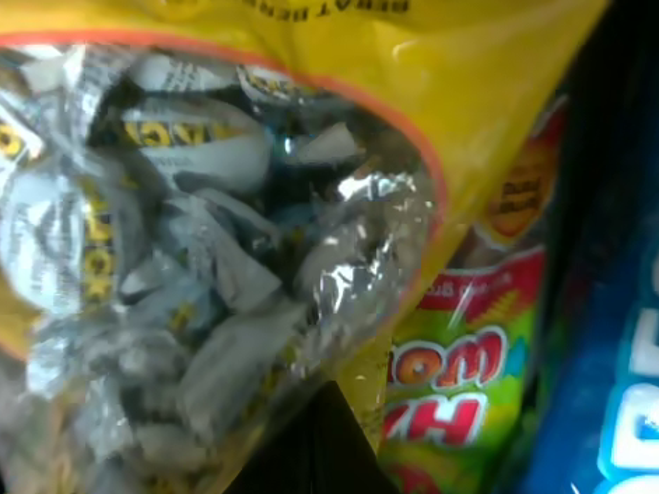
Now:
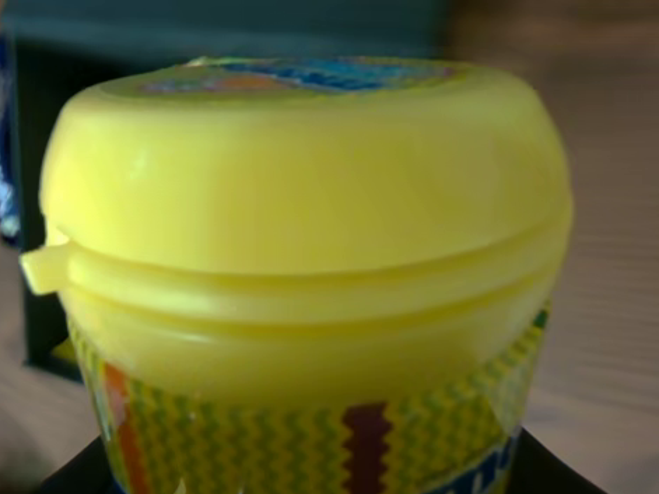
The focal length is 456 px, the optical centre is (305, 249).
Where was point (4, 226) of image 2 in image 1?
out of view
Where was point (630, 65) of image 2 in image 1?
out of view
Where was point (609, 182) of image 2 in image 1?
out of view
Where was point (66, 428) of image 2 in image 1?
out of view
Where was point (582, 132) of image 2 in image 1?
out of view
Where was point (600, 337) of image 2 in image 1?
out of view
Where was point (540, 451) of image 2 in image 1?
on the gripper
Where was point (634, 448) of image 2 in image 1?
out of view
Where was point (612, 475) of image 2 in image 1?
out of view
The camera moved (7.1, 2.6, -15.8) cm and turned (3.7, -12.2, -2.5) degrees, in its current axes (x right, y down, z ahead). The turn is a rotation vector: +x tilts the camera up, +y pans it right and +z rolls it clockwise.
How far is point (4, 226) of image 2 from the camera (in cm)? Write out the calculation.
Match in image 1: out of view, so can't triangulate
Estimated depth ≈ 31.3 cm
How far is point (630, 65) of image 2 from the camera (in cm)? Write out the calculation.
Match in image 1: out of view, so can't triangulate
Estimated depth ≈ 20.4 cm
